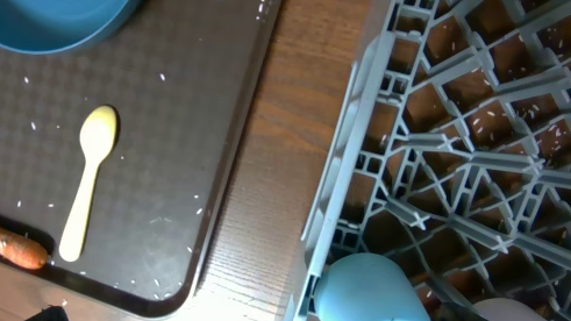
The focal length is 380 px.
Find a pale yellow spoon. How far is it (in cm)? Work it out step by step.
Position in the image: (99, 127)
Edges: (66, 261), (105, 106)
Apparent size = √((105 − 66)² + (261 − 106)²) = 160 px
True size ≈ 16.2 cm
Distance = focal length × true size ÷ apparent size = 380 × 16.2 ÷ 160 = 38.5 cm
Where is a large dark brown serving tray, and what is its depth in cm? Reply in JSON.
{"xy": [173, 69], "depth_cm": 34.4}
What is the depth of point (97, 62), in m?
0.35
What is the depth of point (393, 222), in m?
0.32
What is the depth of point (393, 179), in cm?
31.8
